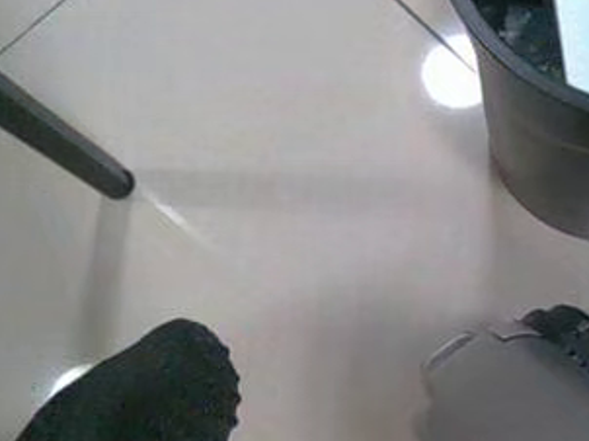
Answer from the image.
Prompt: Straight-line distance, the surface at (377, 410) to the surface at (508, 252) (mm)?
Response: 163

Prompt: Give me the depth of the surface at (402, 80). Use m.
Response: 0.693

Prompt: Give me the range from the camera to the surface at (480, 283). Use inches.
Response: 24.4

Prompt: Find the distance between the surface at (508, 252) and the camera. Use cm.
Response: 62.2

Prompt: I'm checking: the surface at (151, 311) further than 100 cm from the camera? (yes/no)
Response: No

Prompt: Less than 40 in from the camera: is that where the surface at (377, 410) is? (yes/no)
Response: Yes

